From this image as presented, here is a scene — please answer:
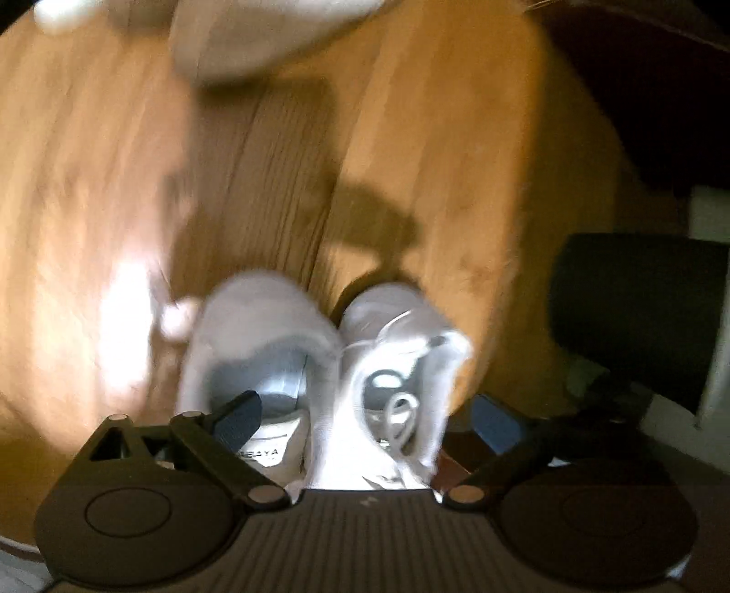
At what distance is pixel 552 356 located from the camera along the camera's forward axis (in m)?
0.477

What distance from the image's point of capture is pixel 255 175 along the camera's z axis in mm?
205

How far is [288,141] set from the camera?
0.685 ft

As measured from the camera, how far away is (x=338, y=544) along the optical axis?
4.5cm

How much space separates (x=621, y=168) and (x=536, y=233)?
0.385 m

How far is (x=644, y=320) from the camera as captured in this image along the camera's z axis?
308 millimetres

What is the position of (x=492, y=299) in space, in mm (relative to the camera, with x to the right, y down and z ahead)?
(137, -19, 361)

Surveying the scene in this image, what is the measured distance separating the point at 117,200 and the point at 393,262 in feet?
0.709

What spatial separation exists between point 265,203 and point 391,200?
103 millimetres

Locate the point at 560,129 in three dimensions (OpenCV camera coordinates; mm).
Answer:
(266, -261, 365)

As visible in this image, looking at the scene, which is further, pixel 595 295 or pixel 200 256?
pixel 595 295

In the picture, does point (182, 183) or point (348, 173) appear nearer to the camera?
point (182, 183)

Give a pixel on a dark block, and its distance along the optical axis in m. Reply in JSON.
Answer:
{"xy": [639, 314], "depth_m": 0.315}

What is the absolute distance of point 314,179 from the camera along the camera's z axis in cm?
22.6

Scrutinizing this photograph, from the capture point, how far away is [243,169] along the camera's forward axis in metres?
0.200

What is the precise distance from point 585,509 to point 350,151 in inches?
9.97

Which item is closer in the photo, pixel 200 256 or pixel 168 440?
pixel 168 440

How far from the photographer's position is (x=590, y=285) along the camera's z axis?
1.225 feet
